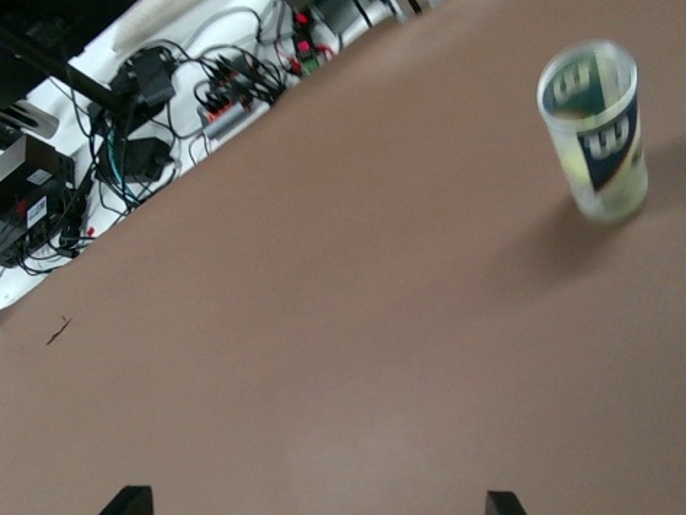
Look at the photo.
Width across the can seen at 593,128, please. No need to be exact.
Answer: 8 centimeters
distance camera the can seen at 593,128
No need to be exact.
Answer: 45 centimeters
